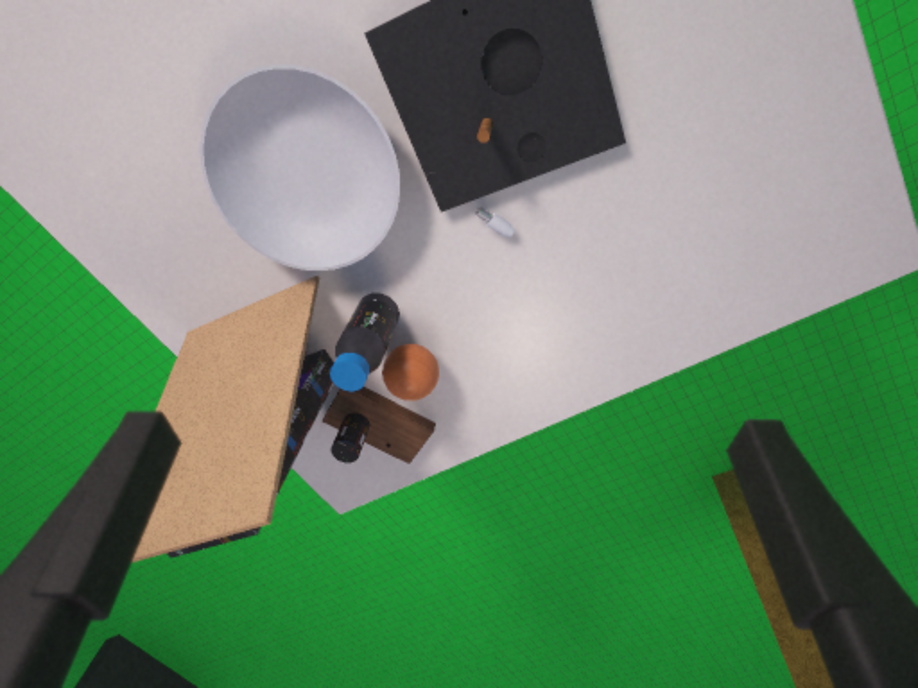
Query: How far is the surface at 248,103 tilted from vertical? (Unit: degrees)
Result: about 47 degrees
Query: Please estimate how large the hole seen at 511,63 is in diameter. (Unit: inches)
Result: about 1.8 in
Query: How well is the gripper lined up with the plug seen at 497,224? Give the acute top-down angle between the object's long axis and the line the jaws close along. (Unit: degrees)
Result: about 31 degrees
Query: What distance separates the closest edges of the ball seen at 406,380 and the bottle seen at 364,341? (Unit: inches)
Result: about 0.5 in
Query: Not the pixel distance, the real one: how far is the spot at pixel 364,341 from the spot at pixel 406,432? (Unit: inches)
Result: about 6.9 in
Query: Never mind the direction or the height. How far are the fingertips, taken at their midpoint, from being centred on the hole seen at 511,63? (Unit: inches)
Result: about 1.2 in
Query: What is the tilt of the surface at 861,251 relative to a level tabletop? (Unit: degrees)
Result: about 0 degrees
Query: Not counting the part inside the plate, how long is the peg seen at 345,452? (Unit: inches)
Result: about 1.8 in
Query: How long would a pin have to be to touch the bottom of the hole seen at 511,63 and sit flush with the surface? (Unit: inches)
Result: about 0.3 in
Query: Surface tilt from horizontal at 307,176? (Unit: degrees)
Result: about 0 degrees
